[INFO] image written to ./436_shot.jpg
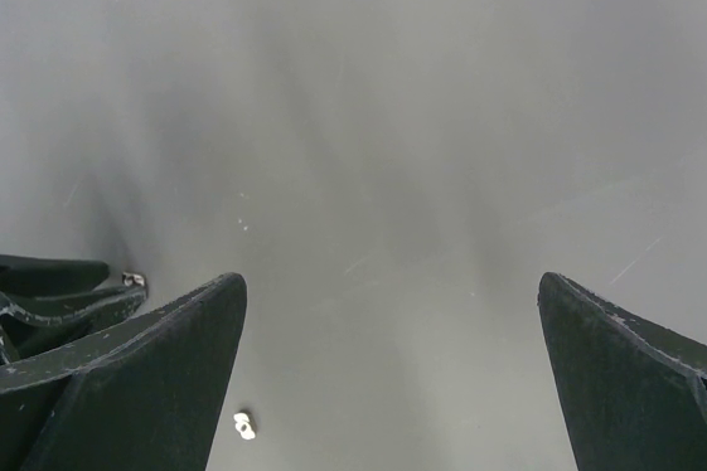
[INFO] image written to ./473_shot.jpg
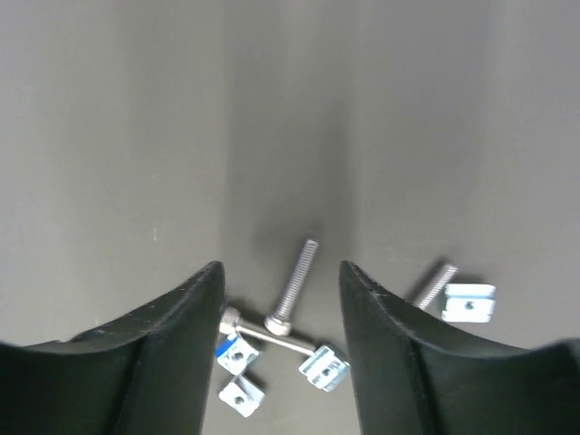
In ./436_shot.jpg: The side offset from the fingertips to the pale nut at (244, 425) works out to 3.5 inches to the left.
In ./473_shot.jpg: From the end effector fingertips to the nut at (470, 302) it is 3.5 inches.
